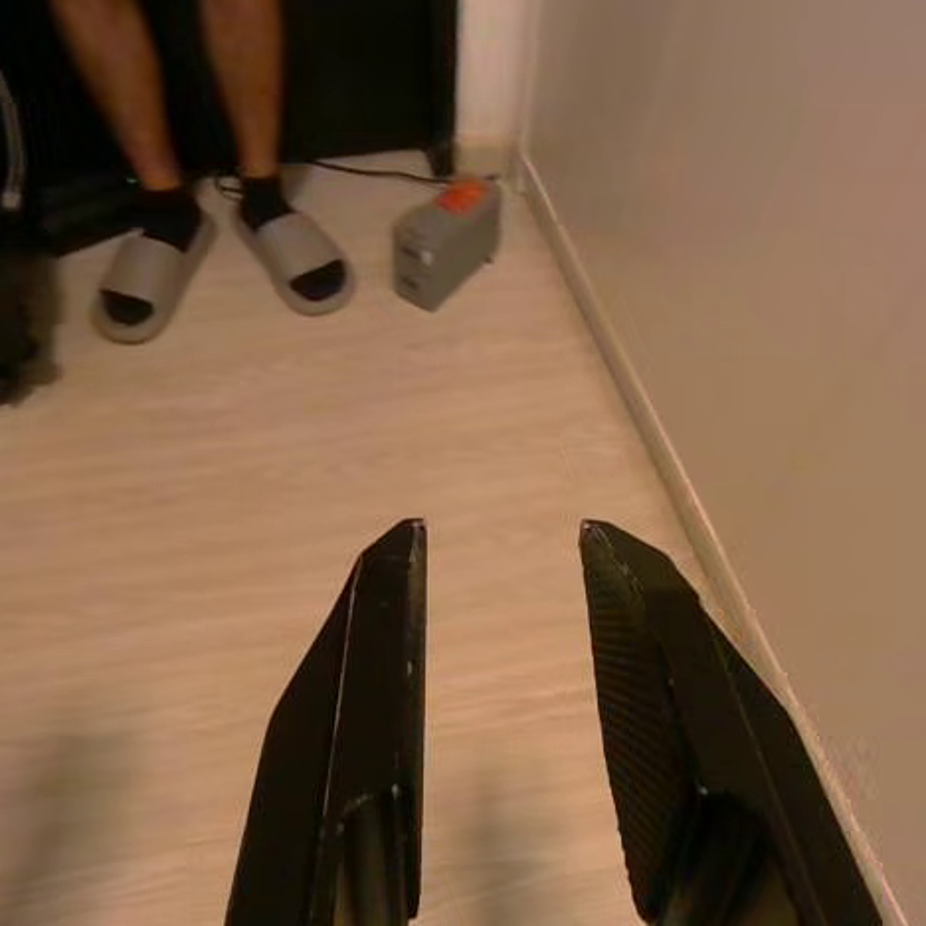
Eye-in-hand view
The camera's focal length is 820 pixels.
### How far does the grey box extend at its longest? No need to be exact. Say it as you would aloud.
twenty centimetres

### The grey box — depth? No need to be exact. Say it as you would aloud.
one hundred nine centimetres

